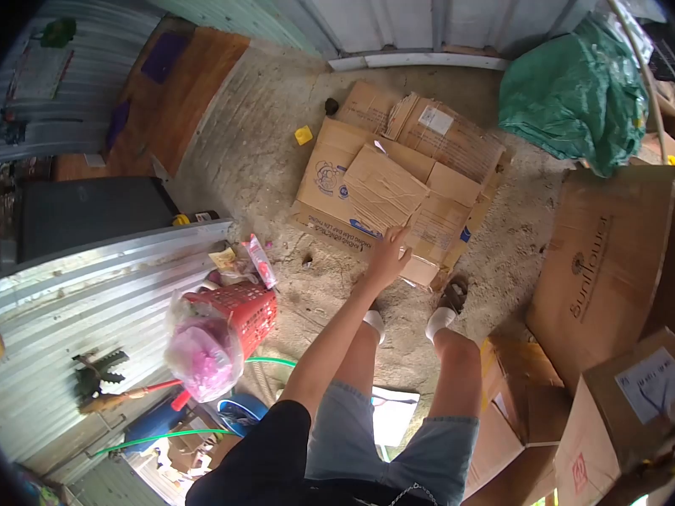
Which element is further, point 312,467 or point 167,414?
point 167,414

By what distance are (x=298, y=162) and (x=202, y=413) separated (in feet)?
6.963

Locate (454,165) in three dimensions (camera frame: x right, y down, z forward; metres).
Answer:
(0.368, -0.280, 0.731)

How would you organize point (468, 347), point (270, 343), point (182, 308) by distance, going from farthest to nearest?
point (270, 343) → point (182, 308) → point (468, 347)

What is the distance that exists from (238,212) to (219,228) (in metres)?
0.114

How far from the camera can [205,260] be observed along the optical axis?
1099 mm

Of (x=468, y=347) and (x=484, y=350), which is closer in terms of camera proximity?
(x=468, y=347)

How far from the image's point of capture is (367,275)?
1.602 feet

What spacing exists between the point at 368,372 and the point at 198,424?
1.851m

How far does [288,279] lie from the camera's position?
1.112 meters

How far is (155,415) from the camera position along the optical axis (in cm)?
137.4

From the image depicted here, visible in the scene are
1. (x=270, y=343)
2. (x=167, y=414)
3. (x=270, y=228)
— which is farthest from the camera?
(x=167, y=414)

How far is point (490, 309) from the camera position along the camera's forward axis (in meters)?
0.885

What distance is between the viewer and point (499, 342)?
0.833 m

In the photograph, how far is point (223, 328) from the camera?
2.393ft

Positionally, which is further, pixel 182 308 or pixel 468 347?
pixel 182 308

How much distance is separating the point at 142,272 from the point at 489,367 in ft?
4.212

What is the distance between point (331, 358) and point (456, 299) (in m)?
0.666

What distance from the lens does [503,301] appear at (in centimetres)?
86.0

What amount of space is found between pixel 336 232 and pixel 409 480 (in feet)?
2.498

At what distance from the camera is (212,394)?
642 mm

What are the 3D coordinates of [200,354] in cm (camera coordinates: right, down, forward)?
(-40.2, 29.1, 63.7)

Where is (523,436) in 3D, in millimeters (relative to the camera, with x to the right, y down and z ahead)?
(447, 449, 382)
